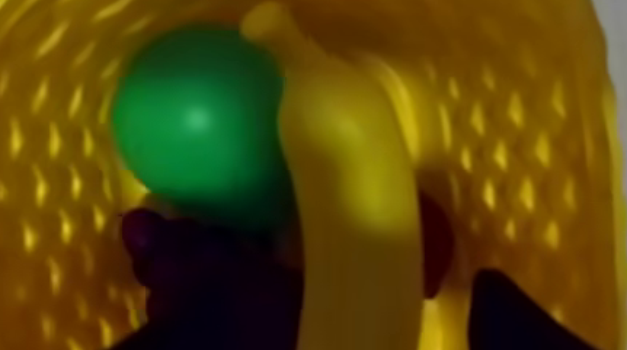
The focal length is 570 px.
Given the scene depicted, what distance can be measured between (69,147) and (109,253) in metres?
0.038

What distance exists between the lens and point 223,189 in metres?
0.174

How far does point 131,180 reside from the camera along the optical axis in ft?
0.637

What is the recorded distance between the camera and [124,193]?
193mm

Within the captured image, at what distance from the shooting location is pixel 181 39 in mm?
176

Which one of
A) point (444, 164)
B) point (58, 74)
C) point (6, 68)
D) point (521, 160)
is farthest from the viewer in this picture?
point (444, 164)

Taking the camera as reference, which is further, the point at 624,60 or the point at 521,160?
the point at 624,60

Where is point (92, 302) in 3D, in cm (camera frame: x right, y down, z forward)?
(-7.2, 4.1, 17.0)

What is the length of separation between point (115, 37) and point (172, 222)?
64mm

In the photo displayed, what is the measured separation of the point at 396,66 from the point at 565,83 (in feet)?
0.259

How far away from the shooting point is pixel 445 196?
0.729 ft

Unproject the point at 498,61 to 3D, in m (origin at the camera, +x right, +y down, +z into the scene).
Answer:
(0.061, -0.038, 0.179)

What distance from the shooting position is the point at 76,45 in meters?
0.158

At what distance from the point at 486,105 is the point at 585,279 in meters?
0.071

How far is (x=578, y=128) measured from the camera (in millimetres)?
153

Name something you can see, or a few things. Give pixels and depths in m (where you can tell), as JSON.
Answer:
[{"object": "banana", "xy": [355, 225]}, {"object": "green pear", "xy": [198, 124], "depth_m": 0.169}]

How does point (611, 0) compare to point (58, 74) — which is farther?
point (611, 0)

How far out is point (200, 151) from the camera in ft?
0.559
